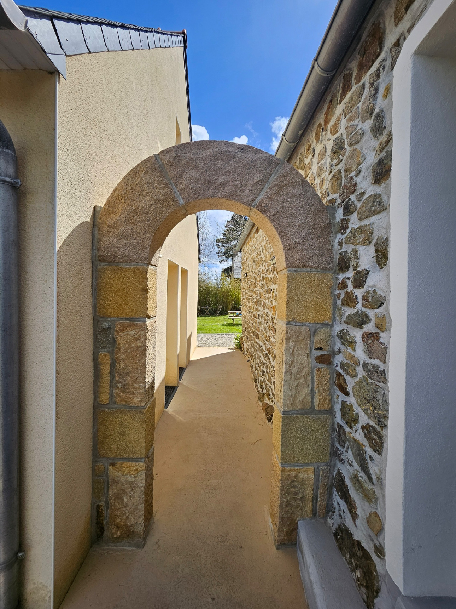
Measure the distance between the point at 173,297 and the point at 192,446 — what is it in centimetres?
285

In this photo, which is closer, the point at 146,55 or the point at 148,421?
the point at 148,421

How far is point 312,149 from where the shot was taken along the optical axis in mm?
2266

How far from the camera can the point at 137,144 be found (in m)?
2.57

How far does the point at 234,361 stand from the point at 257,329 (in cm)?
182

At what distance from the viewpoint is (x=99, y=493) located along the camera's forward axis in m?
1.67

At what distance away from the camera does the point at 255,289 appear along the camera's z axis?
5363mm

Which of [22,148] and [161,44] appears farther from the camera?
[161,44]

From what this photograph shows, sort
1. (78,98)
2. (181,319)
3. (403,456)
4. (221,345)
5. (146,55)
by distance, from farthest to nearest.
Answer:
(221,345)
(181,319)
(146,55)
(78,98)
(403,456)

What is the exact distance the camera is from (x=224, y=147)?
1.62 m

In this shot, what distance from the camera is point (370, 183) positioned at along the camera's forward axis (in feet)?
4.43

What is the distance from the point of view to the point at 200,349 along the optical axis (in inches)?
326

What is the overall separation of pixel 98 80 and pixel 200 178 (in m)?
0.99

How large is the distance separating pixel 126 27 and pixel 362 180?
2.09 metres

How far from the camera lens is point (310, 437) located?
66.4 inches

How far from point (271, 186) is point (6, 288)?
1560mm

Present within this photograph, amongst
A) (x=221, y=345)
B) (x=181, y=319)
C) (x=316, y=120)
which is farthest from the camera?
(x=221, y=345)

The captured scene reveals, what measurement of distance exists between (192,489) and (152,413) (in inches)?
37.7

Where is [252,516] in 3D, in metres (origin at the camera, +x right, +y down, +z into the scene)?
(0.20, 1.65, 1.95)

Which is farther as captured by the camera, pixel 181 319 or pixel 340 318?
pixel 181 319

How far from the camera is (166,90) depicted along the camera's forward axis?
146 inches

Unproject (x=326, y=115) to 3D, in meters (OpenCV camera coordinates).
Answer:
(0.77, -1.47, 1.94)

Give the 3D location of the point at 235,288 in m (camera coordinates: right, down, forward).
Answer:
(0.53, -1.13, 17.55)
